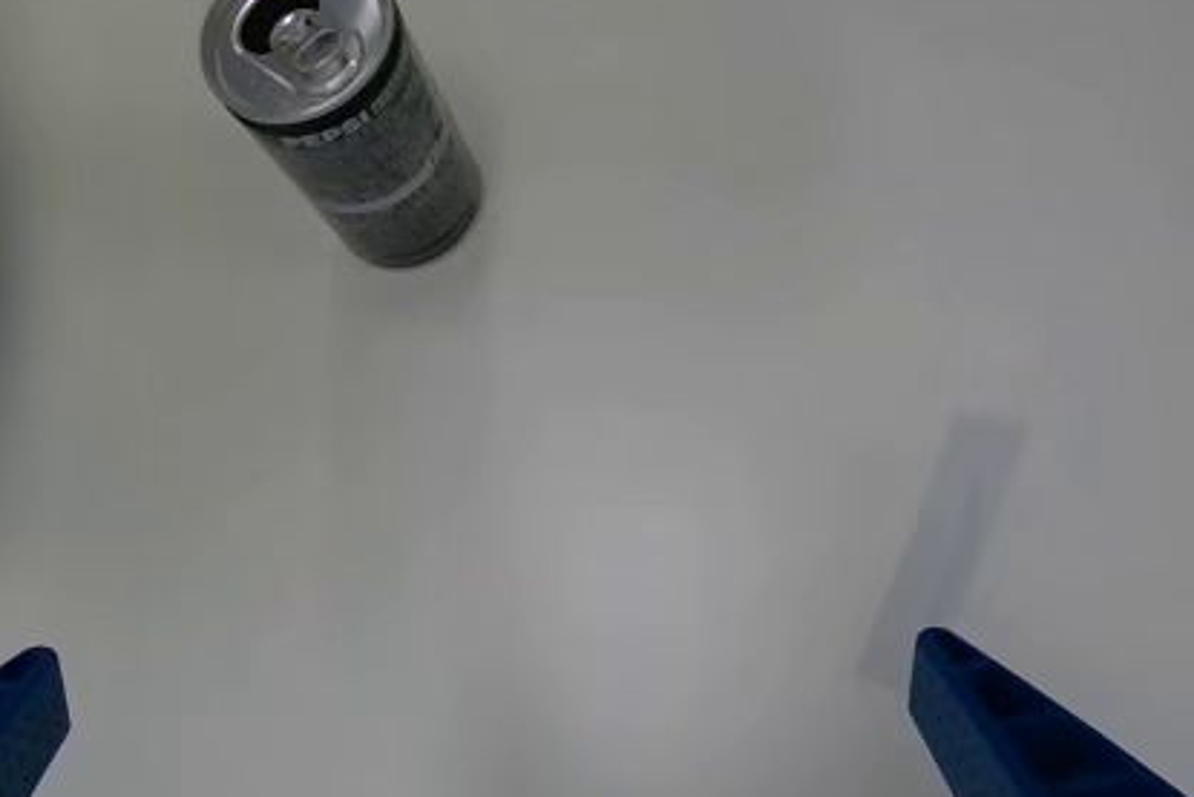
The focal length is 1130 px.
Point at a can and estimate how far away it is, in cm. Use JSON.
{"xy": [323, 64], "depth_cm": 28.6}
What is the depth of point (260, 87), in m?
0.288
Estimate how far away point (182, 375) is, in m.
0.383
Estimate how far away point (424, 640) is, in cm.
34.0
